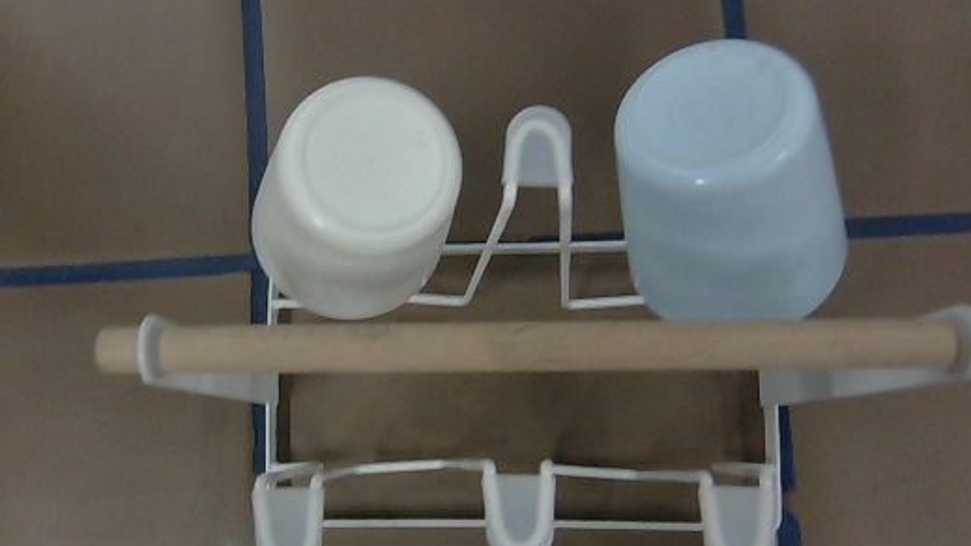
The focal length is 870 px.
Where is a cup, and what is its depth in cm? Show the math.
Position in the image: (358, 193)
Opposite edges: (268, 168), (448, 228)
Apparent size = √((448 - 268)² + (228 - 168)²) = 190 px
Physical size ≈ 5.9 cm
Distance from the camera = focal length · physical size / apparent size = 870 · 5.9 / 190 = 27.0 cm
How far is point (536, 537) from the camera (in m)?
0.24
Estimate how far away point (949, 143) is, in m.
0.40
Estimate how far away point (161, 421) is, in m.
0.42
